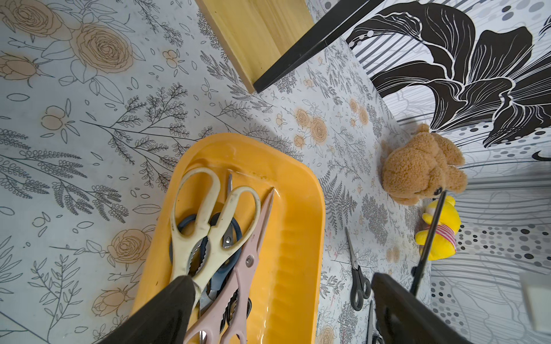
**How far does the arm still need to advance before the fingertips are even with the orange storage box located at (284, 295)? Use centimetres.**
8.2cm

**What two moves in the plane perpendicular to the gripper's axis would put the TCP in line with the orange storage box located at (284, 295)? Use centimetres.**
right by 0.7cm, down by 13.8cm

